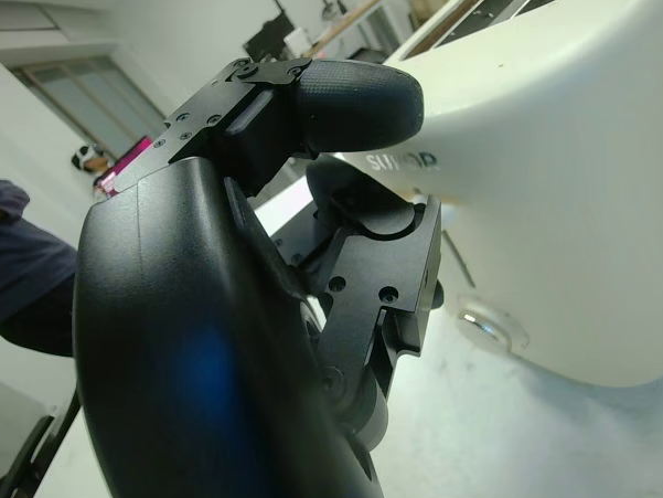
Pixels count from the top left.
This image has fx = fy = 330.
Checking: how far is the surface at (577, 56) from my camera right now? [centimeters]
approximately 6.4 cm
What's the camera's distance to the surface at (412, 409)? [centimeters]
approximately 20.1 cm
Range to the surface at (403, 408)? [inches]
approximately 8.0 in
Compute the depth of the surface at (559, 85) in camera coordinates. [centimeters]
approximately 6.7 cm
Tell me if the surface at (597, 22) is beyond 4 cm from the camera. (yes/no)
yes
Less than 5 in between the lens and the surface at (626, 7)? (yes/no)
yes
